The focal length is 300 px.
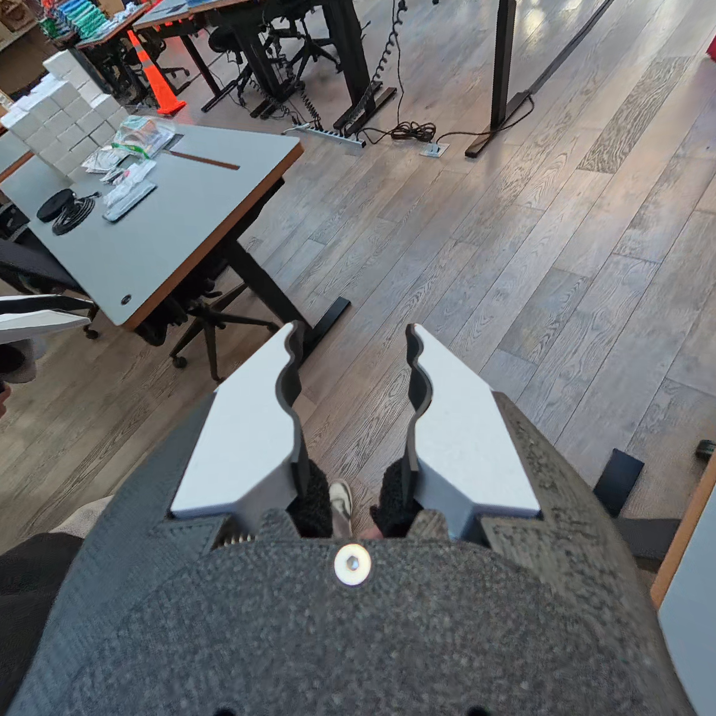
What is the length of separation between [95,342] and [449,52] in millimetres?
3482

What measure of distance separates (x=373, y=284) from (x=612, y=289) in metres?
1.011

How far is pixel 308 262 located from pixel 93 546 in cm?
188.1

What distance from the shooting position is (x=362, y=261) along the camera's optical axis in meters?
1.679

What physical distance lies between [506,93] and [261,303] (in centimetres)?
180.4

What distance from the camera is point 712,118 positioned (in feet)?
4.495

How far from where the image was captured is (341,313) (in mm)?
1543

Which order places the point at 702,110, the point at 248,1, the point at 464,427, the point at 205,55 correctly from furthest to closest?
the point at 205,55, the point at 248,1, the point at 702,110, the point at 464,427

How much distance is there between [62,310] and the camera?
0.258 m

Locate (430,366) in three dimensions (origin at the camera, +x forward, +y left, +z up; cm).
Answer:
(10.3, -2.5, -0.3)

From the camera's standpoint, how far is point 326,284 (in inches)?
66.48

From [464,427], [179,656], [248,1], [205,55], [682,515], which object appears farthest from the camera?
[205,55]

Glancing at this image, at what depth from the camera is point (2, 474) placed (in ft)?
6.057

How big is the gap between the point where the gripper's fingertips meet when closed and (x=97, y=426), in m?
2.258

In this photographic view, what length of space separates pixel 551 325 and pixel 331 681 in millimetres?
1402

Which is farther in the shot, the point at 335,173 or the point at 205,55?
the point at 205,55

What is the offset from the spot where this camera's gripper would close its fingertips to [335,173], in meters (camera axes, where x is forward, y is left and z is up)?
(1.992, 0.160, 1.304)

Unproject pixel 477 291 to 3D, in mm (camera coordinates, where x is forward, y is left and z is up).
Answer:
(1366, -545, 301)

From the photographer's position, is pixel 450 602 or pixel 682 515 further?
pixel 682 515

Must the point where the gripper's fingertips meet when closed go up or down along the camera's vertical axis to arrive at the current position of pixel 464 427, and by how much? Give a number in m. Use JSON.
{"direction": "down", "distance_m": 0.034}

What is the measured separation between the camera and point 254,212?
94.0 cm

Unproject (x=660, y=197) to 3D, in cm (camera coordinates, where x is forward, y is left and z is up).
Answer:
(128.5, -129.6, 68.8)

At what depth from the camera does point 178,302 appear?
124.8cm

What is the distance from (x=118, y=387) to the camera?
1851 millimetres

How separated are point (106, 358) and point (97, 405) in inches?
14.22

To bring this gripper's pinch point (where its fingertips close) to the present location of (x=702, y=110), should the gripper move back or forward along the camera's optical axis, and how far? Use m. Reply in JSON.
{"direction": "forward", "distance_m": 1.252}

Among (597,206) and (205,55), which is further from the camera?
(205,55)
